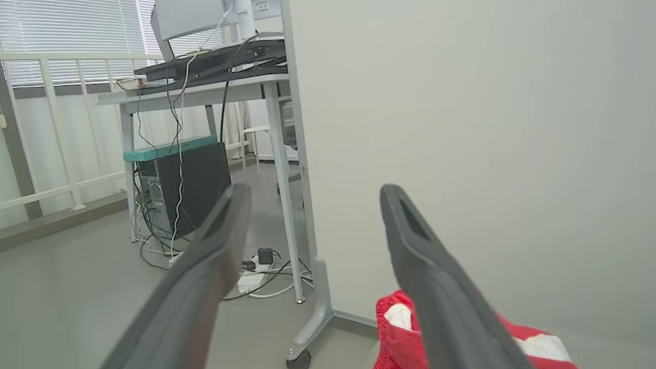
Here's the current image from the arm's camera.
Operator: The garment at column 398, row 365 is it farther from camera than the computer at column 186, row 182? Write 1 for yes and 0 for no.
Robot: 0
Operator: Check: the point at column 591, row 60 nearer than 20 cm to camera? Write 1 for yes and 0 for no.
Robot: 0
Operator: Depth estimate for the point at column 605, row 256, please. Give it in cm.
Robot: 64.6 cm
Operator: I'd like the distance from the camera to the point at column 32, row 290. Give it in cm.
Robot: 158.6 cm
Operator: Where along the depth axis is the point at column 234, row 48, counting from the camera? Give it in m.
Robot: 1.025 m
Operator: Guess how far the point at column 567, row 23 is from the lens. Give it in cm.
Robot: 57.5 cm
